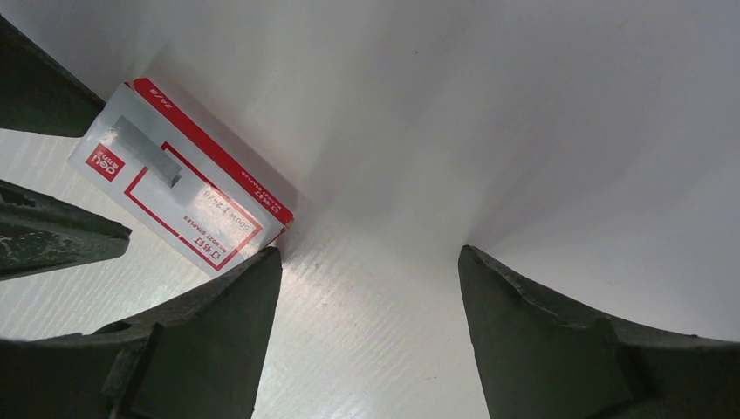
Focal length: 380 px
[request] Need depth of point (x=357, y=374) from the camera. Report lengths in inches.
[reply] About 7 inches.
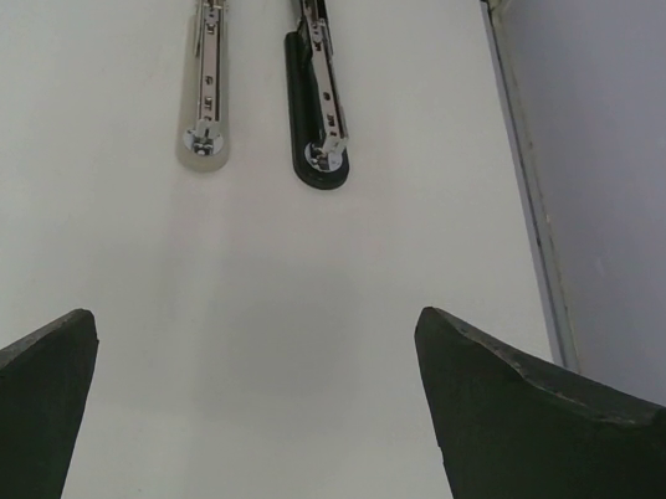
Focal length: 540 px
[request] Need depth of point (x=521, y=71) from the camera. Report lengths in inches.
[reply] About 23 inches.
